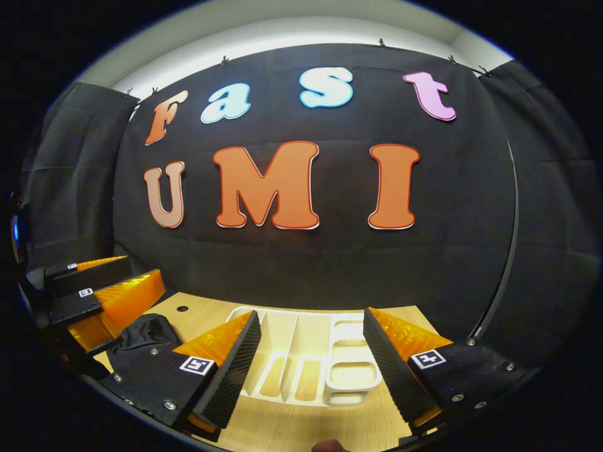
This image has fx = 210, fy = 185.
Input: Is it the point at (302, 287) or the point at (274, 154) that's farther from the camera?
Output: That would be the point at (302, 287).
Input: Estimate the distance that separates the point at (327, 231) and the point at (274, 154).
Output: My estimate is 31.0 cm.
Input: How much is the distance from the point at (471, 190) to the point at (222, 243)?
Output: The distance is about 89.9 cm.
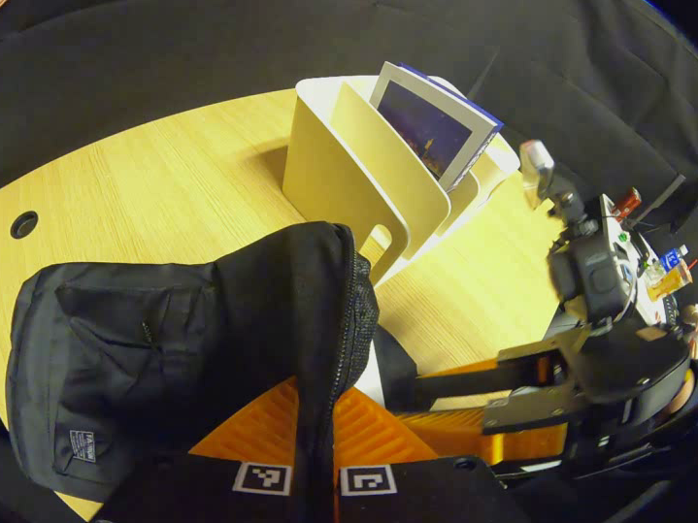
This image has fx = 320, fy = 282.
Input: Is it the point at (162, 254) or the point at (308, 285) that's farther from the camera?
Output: That would be the point at (162, 254).
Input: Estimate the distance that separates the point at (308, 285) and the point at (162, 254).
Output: My estimate is 27.1 cm.
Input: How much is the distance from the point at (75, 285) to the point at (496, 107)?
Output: The distance is about 112.0 cm.
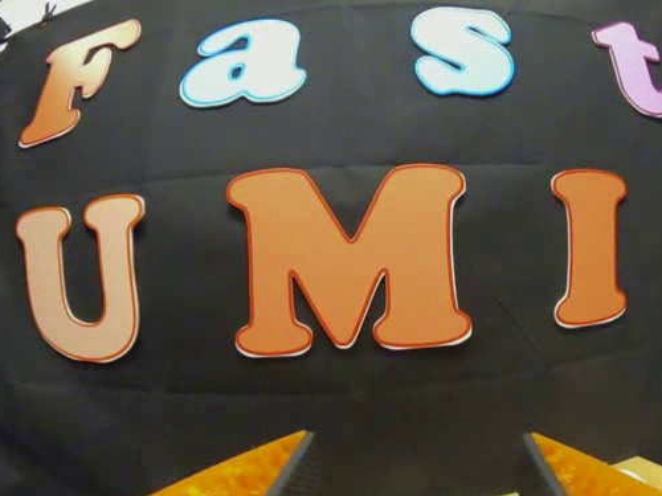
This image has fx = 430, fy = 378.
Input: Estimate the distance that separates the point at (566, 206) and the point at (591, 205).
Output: My estimate is 4.3 cm.
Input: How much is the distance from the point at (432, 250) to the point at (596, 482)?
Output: The distance is about 49.8 cm.
